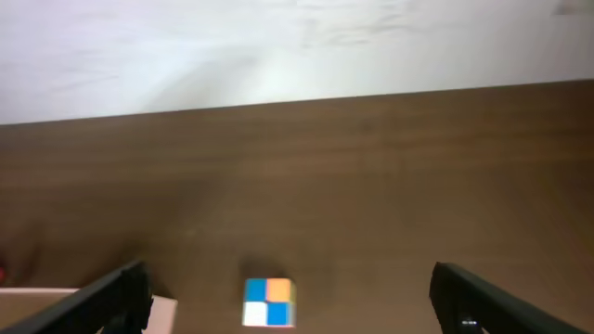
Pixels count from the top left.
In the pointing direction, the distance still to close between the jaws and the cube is 6.8 inches.
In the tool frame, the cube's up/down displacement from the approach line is 8.0 inches down.
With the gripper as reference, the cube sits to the left.
